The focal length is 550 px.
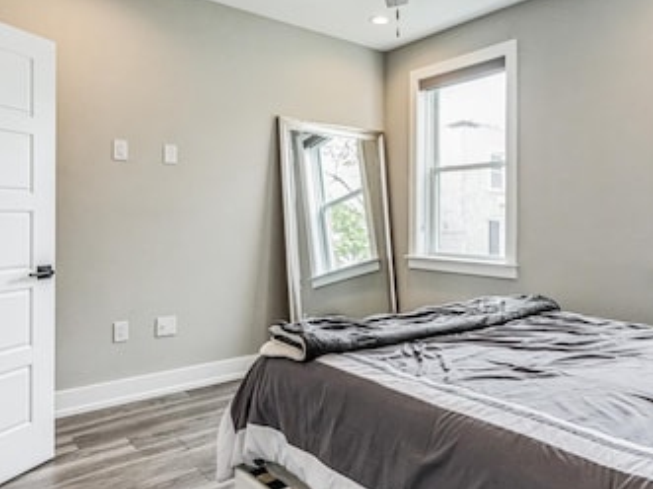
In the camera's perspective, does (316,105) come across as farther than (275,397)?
Yes

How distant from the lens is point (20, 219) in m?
2.76

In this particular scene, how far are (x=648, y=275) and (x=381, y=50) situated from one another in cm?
294

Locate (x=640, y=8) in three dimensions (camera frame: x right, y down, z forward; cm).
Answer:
(177, -133, 280)

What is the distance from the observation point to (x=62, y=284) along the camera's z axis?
3.43 metres

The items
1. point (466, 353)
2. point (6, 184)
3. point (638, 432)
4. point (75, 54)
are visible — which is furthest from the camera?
point (75, 54)

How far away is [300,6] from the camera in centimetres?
381

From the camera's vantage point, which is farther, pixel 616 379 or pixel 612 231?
pixel 612 231

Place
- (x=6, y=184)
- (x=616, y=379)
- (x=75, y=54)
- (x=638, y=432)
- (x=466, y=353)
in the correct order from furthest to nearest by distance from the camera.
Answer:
(x=75, y=54)
(x=6, y=184)
(x=466, y=353)
(x=616, y=379)
(x=638, y=432)

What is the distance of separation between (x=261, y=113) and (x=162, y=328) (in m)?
1.66

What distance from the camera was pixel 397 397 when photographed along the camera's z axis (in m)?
1.52

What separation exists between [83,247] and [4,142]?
94cm

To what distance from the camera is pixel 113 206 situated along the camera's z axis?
3.57 m

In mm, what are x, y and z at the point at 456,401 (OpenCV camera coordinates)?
(348, 406, 1428)

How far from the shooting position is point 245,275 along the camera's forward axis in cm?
410

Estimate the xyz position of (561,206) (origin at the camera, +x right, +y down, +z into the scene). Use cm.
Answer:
(150, -25, 331)

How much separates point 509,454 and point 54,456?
2495 millimetres

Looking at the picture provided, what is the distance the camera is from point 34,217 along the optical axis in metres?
2.82

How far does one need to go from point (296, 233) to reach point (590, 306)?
2144 mm

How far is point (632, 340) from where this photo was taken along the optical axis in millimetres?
2067

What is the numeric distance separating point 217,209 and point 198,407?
1309 millimetres

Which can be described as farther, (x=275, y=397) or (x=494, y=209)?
(x=494, y=209)

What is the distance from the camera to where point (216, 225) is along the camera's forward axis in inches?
156
